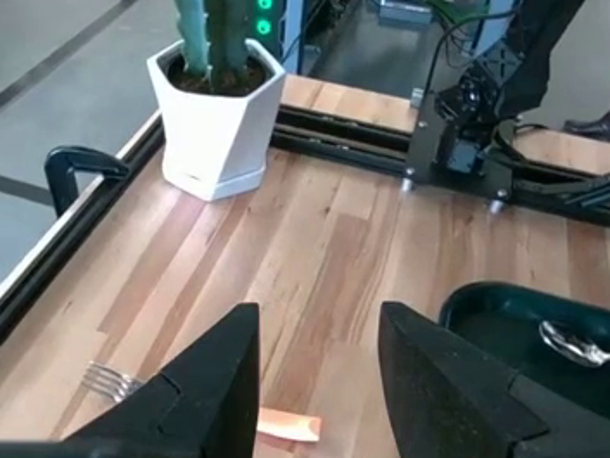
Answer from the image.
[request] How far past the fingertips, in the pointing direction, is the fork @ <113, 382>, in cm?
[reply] 31.0 centimeters.
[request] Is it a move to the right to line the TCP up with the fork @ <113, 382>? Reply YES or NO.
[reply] NO.
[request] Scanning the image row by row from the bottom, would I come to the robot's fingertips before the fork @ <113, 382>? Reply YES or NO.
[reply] NO.
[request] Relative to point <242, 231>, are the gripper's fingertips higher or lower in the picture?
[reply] Lower.
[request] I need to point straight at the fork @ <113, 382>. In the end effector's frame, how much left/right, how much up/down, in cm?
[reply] Left: 15.1 centimeters; down: 23.0 centimeters.
